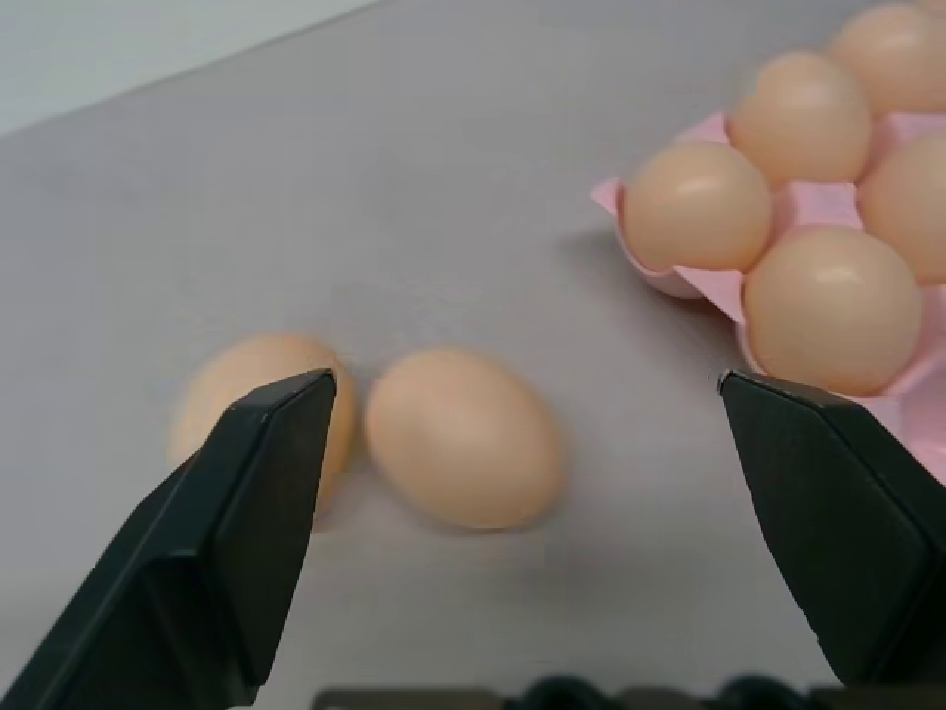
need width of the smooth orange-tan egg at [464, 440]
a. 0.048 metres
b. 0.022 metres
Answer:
a
